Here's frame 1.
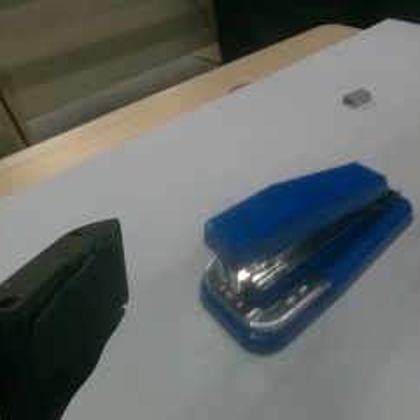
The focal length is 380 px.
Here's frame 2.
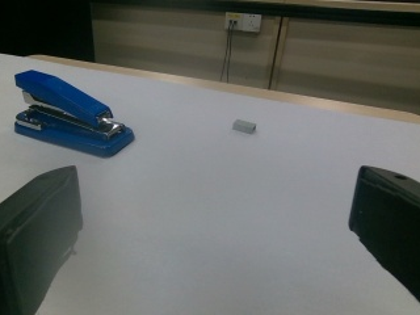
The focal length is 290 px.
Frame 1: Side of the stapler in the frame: right.
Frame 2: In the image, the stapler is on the left.
